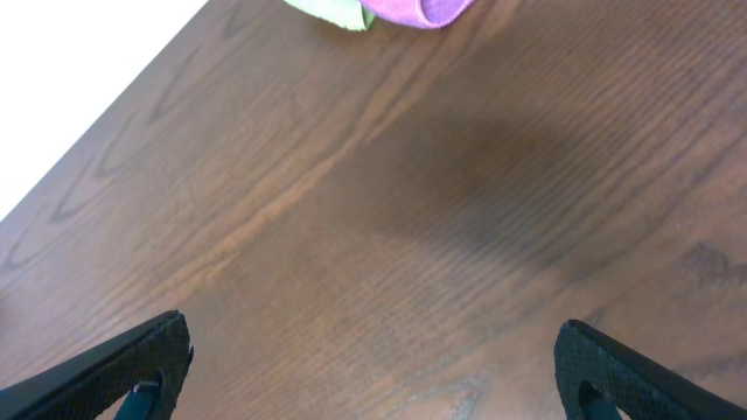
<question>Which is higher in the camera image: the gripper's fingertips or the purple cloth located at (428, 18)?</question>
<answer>the purple cloth located at (428, 18)</answer>
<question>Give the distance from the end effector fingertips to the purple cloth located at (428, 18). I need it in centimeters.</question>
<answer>26.3 centimeters</answer>
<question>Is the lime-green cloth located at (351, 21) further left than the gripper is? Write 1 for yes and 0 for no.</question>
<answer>1</answer>
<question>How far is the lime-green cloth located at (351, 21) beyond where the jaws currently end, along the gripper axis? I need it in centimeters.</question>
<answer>28.3 centimeters</answer>
